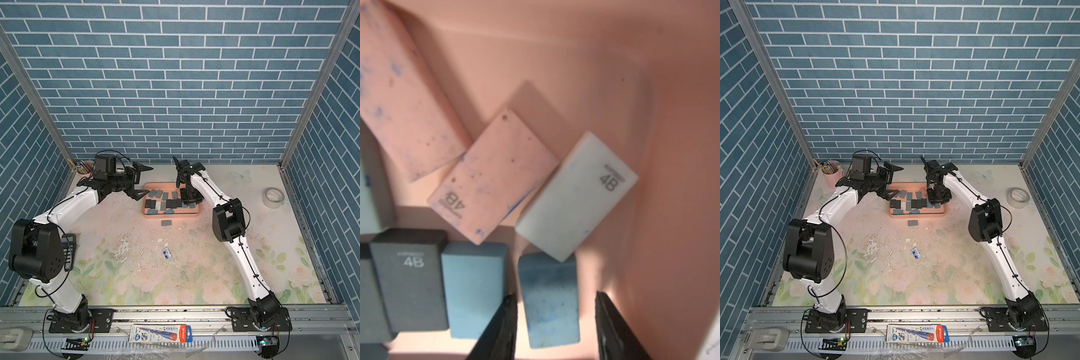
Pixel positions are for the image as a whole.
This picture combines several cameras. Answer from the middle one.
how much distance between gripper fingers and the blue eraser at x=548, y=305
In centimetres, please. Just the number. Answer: 0.4
